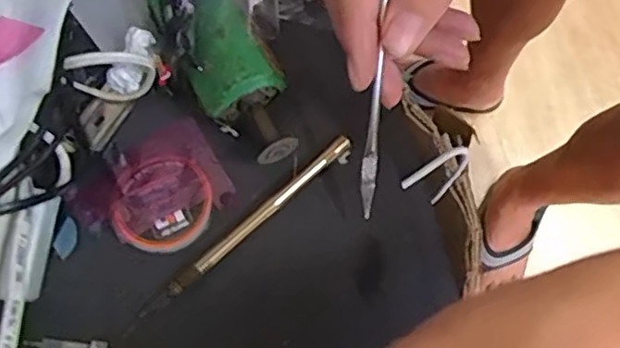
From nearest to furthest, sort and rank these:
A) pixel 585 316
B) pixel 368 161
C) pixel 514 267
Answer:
1. pixel 585 316
2. pixel 368 161
3. pixel 514 267

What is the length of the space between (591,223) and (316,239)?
3.195ft

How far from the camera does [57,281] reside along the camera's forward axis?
30.2 centimetres

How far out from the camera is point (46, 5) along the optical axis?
314 millimetres

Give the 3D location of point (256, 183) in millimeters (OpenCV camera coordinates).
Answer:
(-27, 5, 317)

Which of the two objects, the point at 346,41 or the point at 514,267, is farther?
the point at 514,267

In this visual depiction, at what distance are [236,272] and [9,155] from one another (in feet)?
0.381

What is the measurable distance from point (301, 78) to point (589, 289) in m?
0.190

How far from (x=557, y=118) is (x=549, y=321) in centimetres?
113.3

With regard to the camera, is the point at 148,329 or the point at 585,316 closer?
the point at 585,316

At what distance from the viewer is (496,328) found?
17.4 centimetres

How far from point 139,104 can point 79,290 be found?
98 millimetres

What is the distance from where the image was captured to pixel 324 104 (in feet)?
1.082

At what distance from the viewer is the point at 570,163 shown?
83.4 centimetres

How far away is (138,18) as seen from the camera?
0.376 meters

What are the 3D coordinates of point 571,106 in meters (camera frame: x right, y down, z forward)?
(0.509, -0.131, 1.218)

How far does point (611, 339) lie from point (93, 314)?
0.734 ft

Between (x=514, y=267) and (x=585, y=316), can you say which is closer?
(x=585, y=316)

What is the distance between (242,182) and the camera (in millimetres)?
316

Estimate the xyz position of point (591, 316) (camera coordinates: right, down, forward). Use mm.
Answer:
(77, 39, 172)

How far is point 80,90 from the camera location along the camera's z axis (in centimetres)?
32.7

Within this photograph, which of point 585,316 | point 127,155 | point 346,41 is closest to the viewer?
point 585,316

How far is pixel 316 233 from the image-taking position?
0.317 m
